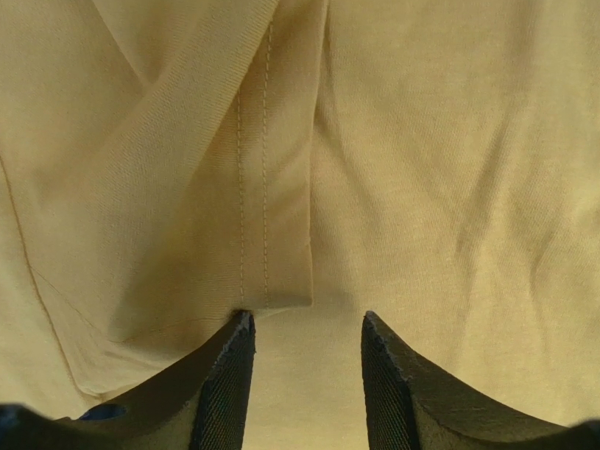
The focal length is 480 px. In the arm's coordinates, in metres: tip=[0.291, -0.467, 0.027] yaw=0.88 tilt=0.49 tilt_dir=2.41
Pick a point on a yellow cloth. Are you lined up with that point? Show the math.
Yellow cloth: at (495, 189)
Where the gripper would land: (306, 306)
Offset right in the picture ≈ 0.057 m
Offset up in the picture ≈ 0.039 m
Picture right, in the arm's axes = (cos(yaw), sin(yaw)) = (cos(0.88), sin(0.88)) = (0.637, 0.771)
Picture up, in the arm's axes = (-sin(yaw), cos(yaw)) = (-0.771, 0.637)
Move = offset right · picture right + offset up · picture up = 0.057 · (0.637, 0.771) + 0.039 · (-0.771, 0.637) = (0.006, 0.069) m
Target = tip + move = (0.291, -0.467) + (0.006, 0.069) = (0.297, -0.398) m
Length of the move = √(0.006² + 0.069²) = 0.069 m
Lined up (within 0.02 m)? 0.069 ≥ 0.02, so no
